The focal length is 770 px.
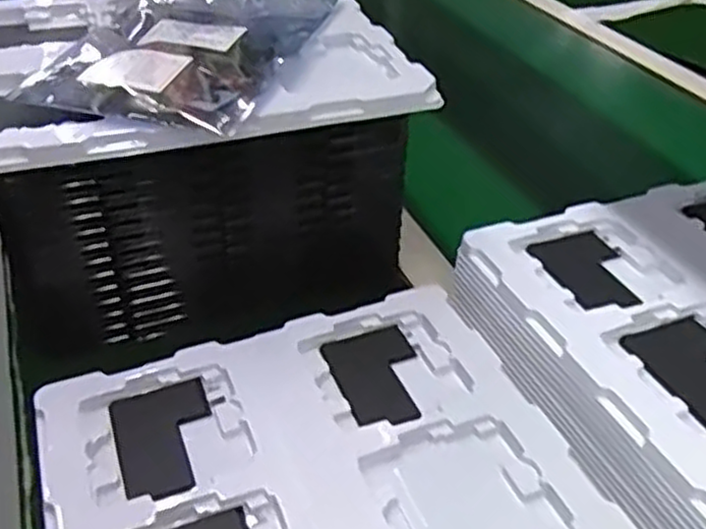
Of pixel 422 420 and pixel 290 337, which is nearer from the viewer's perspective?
pixel 422 420

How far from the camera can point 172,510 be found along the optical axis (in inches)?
15.92

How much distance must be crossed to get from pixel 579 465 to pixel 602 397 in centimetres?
3.9

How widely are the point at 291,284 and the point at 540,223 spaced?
185mm

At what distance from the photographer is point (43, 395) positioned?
45.3 cm

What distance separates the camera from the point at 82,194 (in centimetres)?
46.0

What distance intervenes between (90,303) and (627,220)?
386 millimetres

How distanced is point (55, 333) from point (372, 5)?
1.092m

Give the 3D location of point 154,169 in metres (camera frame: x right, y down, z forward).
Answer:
(-0.123, -0.059, 0.462)

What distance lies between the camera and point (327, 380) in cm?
48.0

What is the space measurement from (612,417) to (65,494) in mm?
294

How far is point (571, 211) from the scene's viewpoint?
1.866ft

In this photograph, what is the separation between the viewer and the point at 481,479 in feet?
1.404

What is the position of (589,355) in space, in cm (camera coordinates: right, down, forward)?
(13.5, 5.2, 45.4)

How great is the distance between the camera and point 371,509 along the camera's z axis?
1.339 ft

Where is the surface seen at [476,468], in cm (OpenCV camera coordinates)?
(6.7, 11.1, 43.3)

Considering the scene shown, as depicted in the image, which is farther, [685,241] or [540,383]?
[685,241]

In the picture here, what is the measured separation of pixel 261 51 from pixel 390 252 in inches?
7.01

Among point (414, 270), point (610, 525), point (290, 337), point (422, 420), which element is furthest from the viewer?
point (414, 270)

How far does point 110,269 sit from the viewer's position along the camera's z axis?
50.9cm

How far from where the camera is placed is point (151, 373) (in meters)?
0.474

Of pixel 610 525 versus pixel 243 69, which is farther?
pixel 243 69

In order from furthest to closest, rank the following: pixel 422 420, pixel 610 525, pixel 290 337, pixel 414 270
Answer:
pixel 414 270 → pixel 290 337 → pixel 422 420 → pixel 610 525
